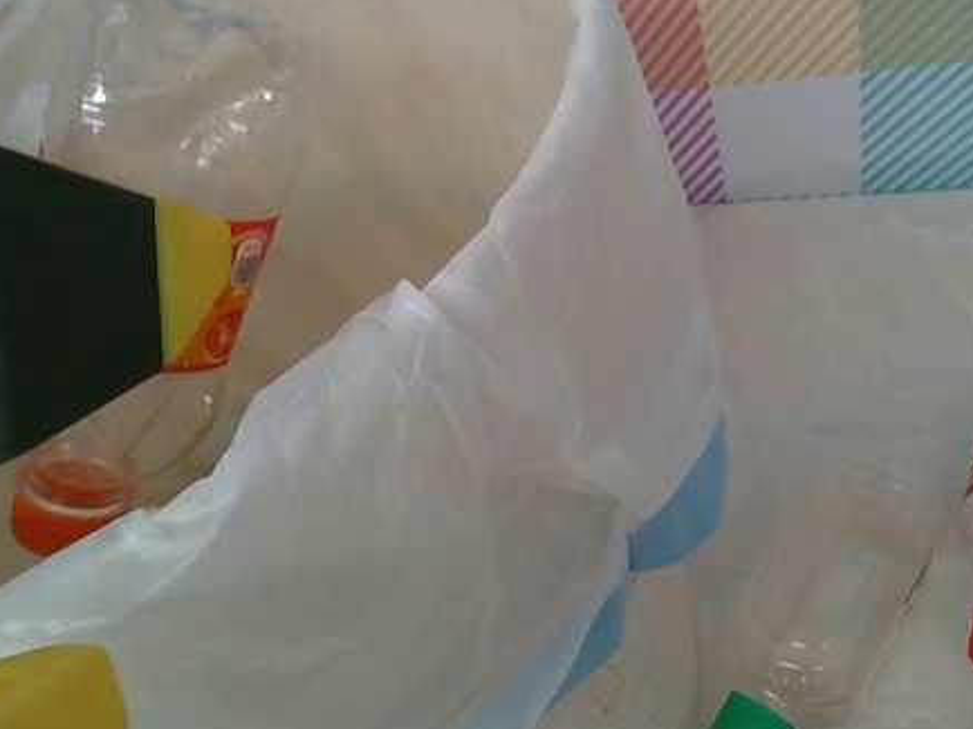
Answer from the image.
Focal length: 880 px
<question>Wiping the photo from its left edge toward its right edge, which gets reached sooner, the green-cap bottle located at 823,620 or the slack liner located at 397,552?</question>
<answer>The slack liner.</answer>
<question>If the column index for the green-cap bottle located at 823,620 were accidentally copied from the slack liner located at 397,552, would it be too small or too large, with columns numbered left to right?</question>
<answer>Too small.</answer>
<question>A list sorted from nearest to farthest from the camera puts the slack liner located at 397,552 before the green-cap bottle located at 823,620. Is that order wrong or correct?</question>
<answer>Correct.</answer>
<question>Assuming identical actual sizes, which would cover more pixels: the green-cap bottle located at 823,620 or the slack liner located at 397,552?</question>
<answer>The slack liner.</answer>
